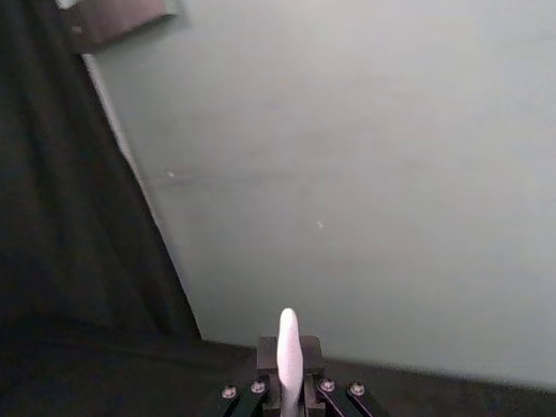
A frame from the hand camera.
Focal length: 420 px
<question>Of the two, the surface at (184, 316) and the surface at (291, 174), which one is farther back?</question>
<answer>The surface at (184, 316).</answer>
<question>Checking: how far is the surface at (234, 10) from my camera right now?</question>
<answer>675 mm.</answer>
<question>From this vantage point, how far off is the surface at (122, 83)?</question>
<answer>840 mm.</answer>
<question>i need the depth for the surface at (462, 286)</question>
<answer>746 mm.</answer>
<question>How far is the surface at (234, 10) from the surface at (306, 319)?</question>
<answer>639 mm.</answer>
